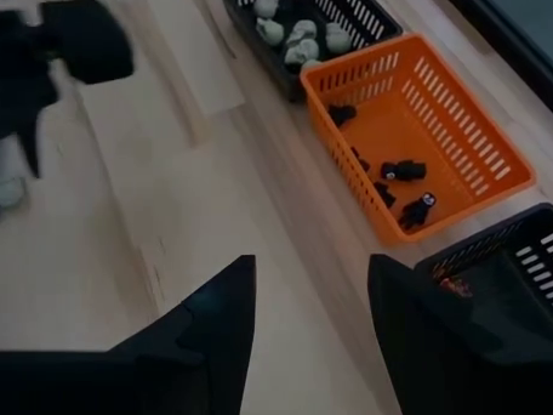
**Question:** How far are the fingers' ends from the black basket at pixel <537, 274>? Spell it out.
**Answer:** twenty-six centimetres

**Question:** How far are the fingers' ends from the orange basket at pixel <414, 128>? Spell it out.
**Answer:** twenty-eight centimetres

